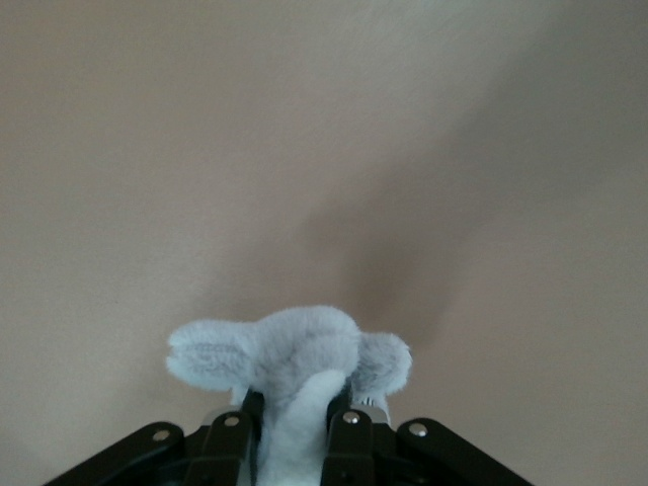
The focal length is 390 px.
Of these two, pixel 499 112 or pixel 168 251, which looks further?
pixel 168 251

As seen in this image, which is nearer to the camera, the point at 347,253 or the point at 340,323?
the point at 340,323

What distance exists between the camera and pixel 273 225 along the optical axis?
10.38 inches

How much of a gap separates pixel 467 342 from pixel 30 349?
12.80 inches

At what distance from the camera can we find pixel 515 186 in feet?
0.81

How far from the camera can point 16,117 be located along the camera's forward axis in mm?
258

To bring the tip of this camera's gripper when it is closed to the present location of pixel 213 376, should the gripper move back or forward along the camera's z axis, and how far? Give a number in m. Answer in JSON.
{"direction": "back", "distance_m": 0.019}

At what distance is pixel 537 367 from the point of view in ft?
0.90

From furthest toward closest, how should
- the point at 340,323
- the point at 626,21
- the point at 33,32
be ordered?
the point at 33,32 > the point at 626,21 > the point at 340,323

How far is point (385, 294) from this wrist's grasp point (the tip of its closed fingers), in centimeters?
12.0

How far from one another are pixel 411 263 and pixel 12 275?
0.942 feet

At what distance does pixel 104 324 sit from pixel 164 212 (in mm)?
100

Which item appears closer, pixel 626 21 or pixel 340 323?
pixel 340 323

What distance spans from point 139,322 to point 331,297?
0.468ft

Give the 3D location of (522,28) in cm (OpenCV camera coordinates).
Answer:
(11.6, -12.7, 22.8)

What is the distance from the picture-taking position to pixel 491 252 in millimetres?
258

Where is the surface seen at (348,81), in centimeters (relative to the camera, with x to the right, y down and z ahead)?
(1.4, -10.1, 24.1)

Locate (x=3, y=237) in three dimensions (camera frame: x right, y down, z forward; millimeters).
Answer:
(-230, -5, 277)

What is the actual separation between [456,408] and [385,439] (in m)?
0.20

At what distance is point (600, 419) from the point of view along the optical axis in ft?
0.92

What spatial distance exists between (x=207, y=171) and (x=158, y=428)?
18.2 centimetres

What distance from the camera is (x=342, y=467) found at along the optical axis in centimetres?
8.8

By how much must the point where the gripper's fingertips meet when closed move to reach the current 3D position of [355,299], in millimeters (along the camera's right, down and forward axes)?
(31, -22, 108)

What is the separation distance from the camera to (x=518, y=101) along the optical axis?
23.7 centimetres

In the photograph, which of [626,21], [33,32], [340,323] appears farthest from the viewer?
[33,32]

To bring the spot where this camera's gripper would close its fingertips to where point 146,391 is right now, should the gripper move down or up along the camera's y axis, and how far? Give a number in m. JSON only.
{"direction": "down", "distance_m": 0.053}

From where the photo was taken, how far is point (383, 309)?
27.2 centimetres
